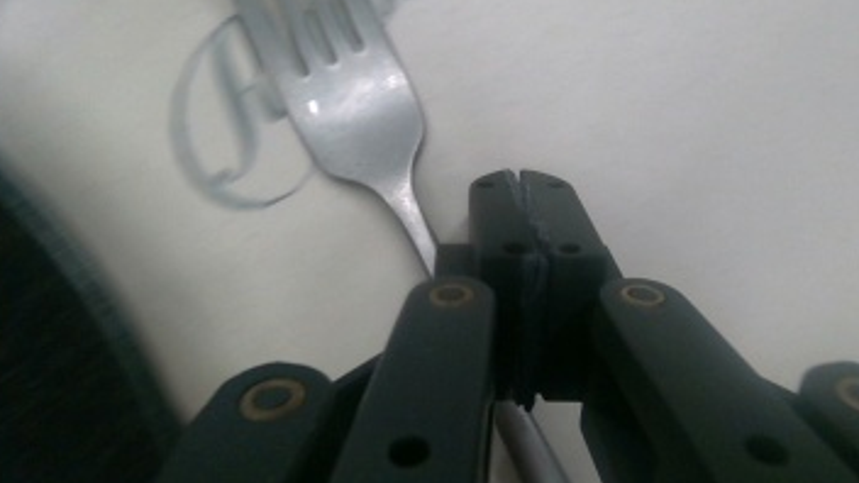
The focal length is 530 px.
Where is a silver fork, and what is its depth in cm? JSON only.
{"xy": [337, 79], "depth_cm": 10.4}
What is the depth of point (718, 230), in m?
0.116
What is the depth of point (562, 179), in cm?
11.1
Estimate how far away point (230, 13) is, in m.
0.101
